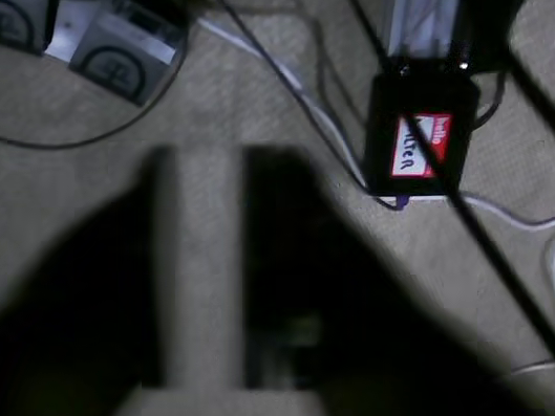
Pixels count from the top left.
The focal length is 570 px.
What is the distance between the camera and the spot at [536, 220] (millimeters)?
It's 788 millimeters away.
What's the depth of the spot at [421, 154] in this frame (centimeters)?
Around 57.6 centimeters.
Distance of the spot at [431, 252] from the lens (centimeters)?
82.1 centimeters from the camera.
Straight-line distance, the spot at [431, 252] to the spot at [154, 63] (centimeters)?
It's about 46.6 centimeters.
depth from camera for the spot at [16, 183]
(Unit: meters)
It's roughly 0.716 meters from the lens.
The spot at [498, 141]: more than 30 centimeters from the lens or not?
yes
